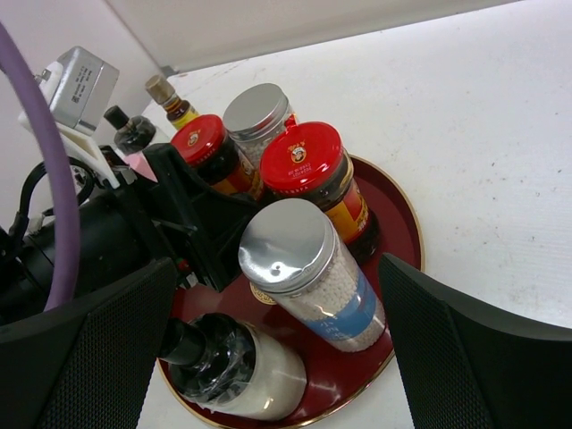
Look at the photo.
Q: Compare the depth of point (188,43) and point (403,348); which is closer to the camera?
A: point (403,348)
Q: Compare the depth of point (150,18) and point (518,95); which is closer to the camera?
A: point (518,95)
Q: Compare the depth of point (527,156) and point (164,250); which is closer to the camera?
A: point (164,250)
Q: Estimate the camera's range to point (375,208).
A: 36.7 cm
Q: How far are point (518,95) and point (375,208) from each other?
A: 19.6 cm
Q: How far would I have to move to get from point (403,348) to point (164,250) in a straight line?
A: 15.8 cm
